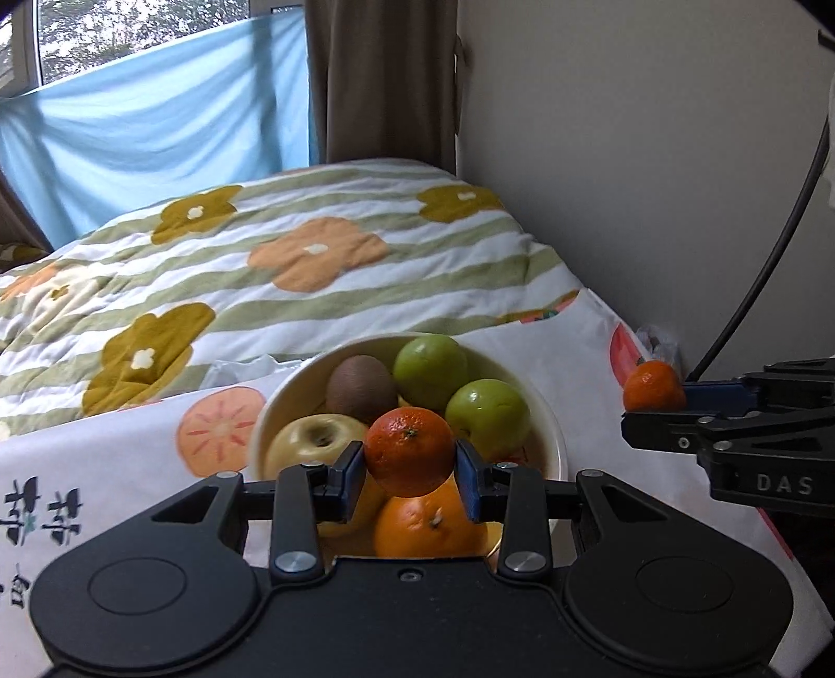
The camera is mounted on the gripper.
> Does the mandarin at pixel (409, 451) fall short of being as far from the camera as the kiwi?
yes
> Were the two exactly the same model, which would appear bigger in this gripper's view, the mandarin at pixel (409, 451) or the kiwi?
the mandarin
